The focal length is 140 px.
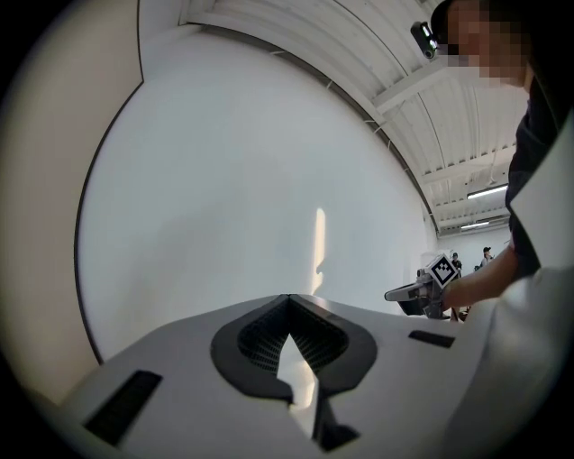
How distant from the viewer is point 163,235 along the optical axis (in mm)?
292

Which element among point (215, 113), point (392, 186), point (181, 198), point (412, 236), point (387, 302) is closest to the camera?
point (181, 198)

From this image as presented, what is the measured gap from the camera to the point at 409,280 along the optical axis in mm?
1111

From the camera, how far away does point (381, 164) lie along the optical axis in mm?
1166

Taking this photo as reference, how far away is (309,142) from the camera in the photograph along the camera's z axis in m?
0.637

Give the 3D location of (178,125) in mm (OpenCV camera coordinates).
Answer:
(-380, -364, 336)

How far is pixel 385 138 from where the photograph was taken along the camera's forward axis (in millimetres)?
1388

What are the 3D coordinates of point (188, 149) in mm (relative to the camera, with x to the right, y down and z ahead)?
(-319, -261, 351)

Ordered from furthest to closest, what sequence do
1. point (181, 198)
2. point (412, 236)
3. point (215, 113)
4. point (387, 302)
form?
point (412, 236)
point (387, 302)
point (215, 113)
point (181, 198)

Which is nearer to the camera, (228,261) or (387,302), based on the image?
(228,261)

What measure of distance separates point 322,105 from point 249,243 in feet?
3.787

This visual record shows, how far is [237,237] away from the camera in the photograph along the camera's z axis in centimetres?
39.4

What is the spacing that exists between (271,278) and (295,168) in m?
0.446

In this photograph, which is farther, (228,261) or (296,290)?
(296,290)

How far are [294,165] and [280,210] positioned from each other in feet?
0.739

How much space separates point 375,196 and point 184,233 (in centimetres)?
113.9

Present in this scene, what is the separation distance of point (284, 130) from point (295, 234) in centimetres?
49.4

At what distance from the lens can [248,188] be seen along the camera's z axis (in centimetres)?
43.5

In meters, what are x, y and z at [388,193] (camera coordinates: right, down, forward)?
(0.965, -0.343, 1.098)

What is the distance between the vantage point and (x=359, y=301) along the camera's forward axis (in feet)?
2.052

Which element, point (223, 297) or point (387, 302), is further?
point (387, 302)

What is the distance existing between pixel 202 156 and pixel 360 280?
2.908 ft

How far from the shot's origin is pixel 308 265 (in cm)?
50.2
